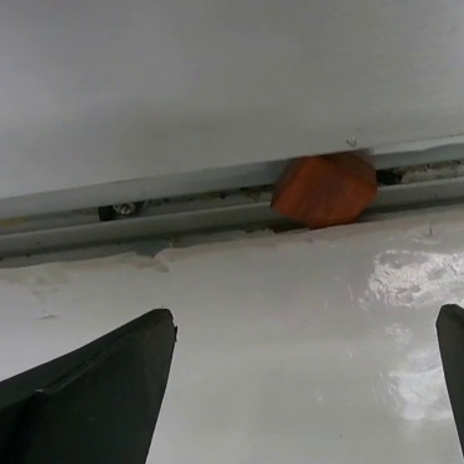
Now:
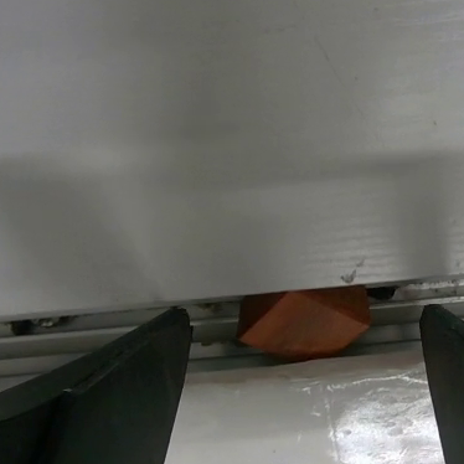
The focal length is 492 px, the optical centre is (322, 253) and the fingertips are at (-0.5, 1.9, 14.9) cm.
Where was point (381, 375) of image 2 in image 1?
[389, 238]
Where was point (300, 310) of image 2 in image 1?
[318, 178]
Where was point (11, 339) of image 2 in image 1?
[98, 224]
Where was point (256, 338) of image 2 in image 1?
[284, 205]
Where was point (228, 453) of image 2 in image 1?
[268, 321]
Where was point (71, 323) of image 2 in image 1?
[143, 209]
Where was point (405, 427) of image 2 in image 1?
[416, 294]
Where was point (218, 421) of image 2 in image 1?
[257, 285]
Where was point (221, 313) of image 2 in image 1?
[258, 197]
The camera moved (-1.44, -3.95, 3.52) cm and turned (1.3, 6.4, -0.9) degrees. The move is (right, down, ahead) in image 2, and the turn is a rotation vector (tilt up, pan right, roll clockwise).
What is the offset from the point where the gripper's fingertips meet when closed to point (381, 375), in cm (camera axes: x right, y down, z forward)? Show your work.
Match in image 1: (389, 238)
Lens distortion: small
Without the rotation = (389, 238) rotated by (-1.3, -6.4, 0.9) degrees = (334, 250)
Parallax in y = 250 − 375 = -125 px
Pixels from centre = 250 − 253 = -3 px
Depth = (focal length × move down − pixels from centre × move ahead) ÷ parallax = (492 × (-3.95) − (-3) × 3.52) ÷ (-125) = (-1943.4 − (-10.56)) ÷ (-125) = -1932.84 ÷ (-125) = 15.5 cm
Right of the camera = (x − centre x) × depth ÷ focal length = (381 − 322) × 15.5 ÷ 492 = 1.9 cm
Down from the camera = (y − centre y) × depth ÷ focal length = (375 − 253) × 15.5 ÷ 492 = 3.8 cm
From the fingertips = (right, down, depth) − fingertips = (1.9, 3.8, 15.5) − (-0.5, 1.9, 14.9) = (2.4, 1.9, 0.6) cm
Between the fingers? maybe
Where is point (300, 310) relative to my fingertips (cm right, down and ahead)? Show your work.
Match in image 1: (318, 178)
Lens distortion: small
Without the rotation = (318, 178) rotated by (-1.3, -6.4, 0.9) degrees = (264, 188)
Parallax in y = 188 − 310 = -122 px
Pixels from centre = 188 − 253 = -65 px
Depth = (focal length × move down − pixels from centre × move ahead) ÷ parallax = (492 × (-3.95) − (-65) × 3.52) ÷ (-122) = (-1943.4 − (-228.8)) ÷ (-122) = -1714.6 ÷ (-122) = 14.1 cm
Right of the camera = (x − centre x) × depth ÷ focal length = (300 − 322) × 14.1 ÷ 492 = -0.6 cm
Down from the camera = (y − centre y) × depth ÷ focal length = (310 − 253) × 14.1 ÷ 492 = 1.6 cm
From the fingertips = (right, down, depth) − fingertips = (-0.6, 1.6, 14.1) − (-0.5, 1.9, 14.9) = (-0.1, -0.3, -0.8) cm
Between the fingers? yes
